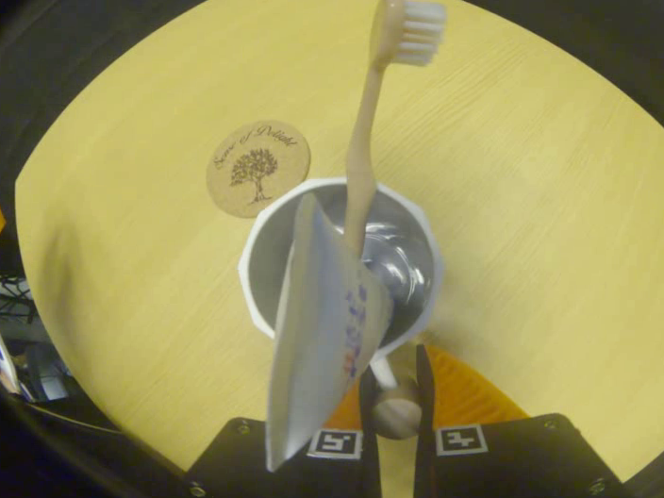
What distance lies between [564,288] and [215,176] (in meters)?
0.321

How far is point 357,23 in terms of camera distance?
0.290 meters

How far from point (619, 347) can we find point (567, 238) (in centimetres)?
12.4

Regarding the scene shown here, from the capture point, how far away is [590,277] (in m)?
0.188

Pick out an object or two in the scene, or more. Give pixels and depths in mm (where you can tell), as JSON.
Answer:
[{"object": "white cup", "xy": [420, 259]}, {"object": "pale toothbrush", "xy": [361, 151]}, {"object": "white toothpaste tube", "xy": [323, 330]}, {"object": "round cork coaster", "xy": [258, 168], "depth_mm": 259}]

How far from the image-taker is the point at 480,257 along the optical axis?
0.216m

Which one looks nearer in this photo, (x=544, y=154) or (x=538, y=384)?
(x=538, y=384)

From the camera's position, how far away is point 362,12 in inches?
11.58

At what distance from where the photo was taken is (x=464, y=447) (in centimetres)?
6.1

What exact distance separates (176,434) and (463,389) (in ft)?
0.977

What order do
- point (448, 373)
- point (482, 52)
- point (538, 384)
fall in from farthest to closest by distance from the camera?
point (482, 52) → point (538, 384) → point (448, 373)

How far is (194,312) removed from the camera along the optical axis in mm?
245

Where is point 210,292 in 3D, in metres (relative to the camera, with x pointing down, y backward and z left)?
(0.041, -0.246, 0.103)

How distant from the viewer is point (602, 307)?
179 mm

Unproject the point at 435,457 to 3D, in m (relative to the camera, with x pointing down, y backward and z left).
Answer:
(0.061, -0.059, -0.023)

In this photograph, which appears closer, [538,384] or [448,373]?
[448,373]

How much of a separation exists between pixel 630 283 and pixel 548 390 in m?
0.132

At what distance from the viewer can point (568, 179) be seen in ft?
0.692
